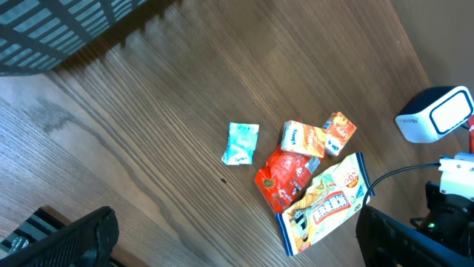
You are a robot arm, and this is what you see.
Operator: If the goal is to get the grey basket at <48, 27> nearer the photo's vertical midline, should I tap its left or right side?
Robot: Left
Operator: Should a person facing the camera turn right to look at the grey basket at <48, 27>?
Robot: Yes
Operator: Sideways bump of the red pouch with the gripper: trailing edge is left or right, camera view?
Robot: Left
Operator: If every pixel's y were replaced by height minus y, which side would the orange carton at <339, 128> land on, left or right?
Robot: Right
